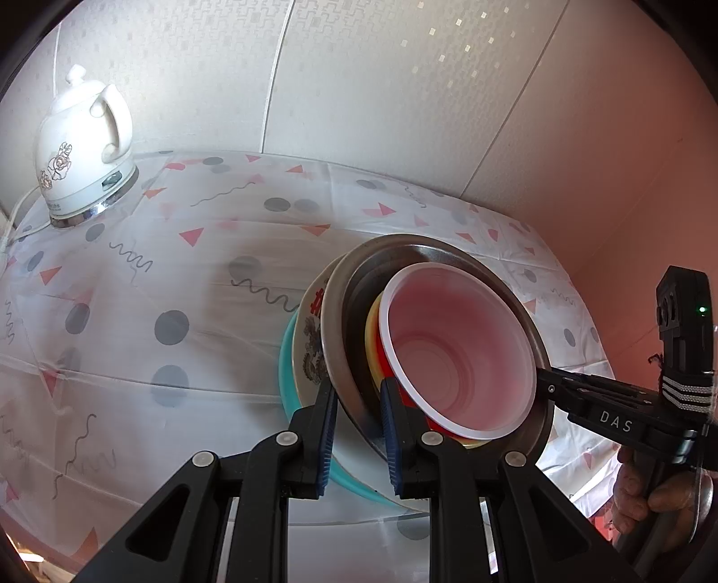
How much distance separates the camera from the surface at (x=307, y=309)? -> 16.4 cm or so.
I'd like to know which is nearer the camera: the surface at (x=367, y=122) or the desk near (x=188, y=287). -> The desk near (x=188, y=287).
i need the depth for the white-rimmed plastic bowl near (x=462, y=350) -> Looks like 19.5 cm.
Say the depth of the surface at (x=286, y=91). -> Its depth is about 28.6 cm.
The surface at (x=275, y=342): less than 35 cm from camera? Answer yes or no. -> yes
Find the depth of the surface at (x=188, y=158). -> The depth is 30.2 cm.
